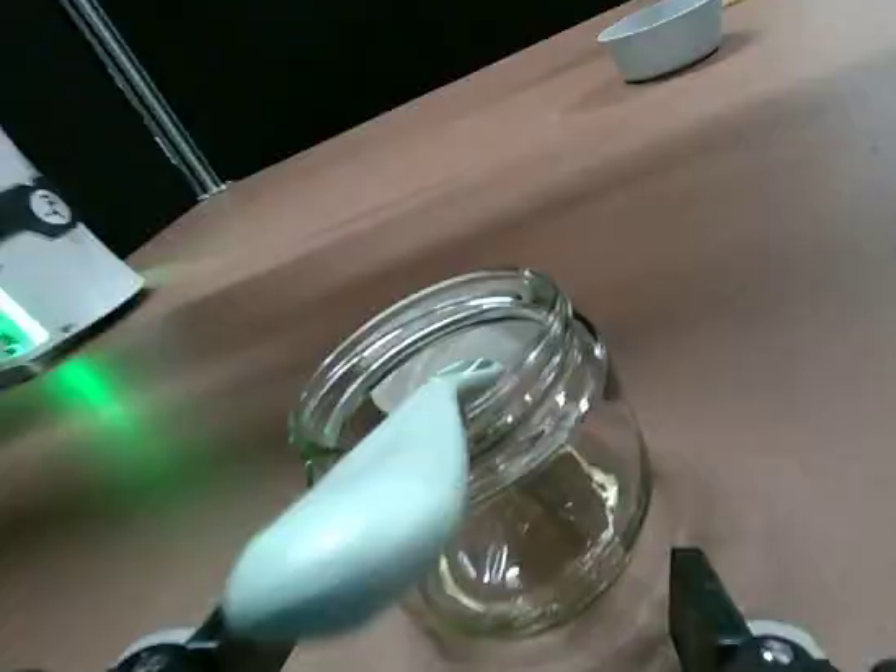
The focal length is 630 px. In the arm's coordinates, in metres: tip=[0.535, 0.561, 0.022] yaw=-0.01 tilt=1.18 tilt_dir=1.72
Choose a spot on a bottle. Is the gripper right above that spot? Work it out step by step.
Bottle: pixel (475, 455)
Where the gripper would land: (499, 572)
Error right in the picture ≈ 0.012 m (as if seen from straight overhead; perspective puts the point's pixel left of the landing spot)
Error up in the picture ≈ -0.006 m (as if seen from straight overhead; perspective puts the point's pixel above the landing spot)
Picture right, in the arm's axes = (cos(yaw), sin(yaw)) = (cos(-0.01), sin(-0.01)) = (1.000, -0.010)
Picture up, in the arm's axes = (-sin(yaw), cos(yaw)) = (0.010, 1.000)
Move = error right · picture right + error up · picture up = 0.012 · (1.000, -0.010) + (-0.006) · (0.010, 1.000) = (0.012, -0.006) m
Target = tip + move = (0.535, 0.561) + (0.012, -0.006) = (0.547, 0.555) m
Length of the move = √(0.012² + (-0.006)²) = 0.013 m
Lined up (within 0.02 m)? 0.013 < 0.02, so yes
